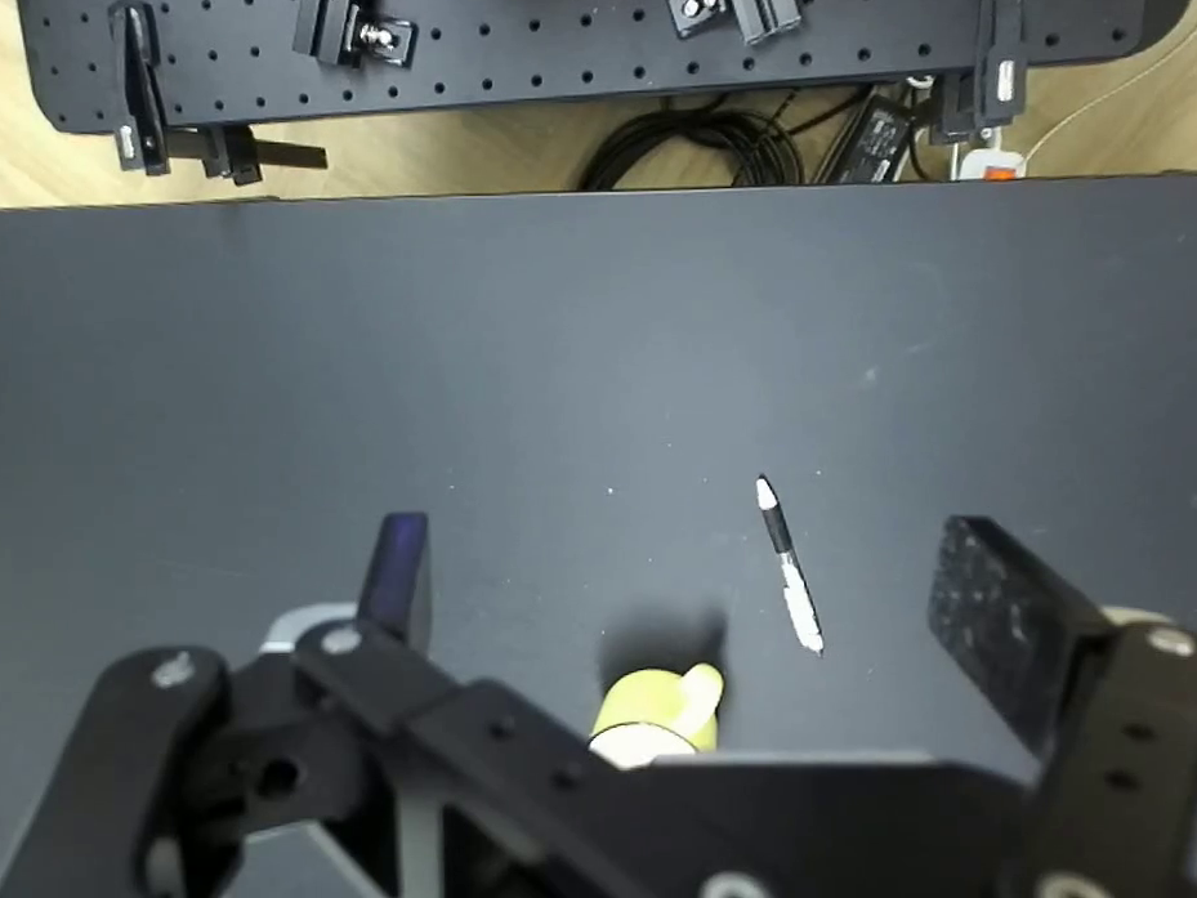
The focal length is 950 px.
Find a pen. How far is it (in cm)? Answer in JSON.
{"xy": [800, 610], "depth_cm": 66.9}
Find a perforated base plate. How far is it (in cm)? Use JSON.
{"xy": [561, 32], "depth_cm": 58.4}
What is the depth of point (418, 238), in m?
0.665
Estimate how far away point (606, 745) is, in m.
0.642
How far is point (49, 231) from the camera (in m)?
0.741
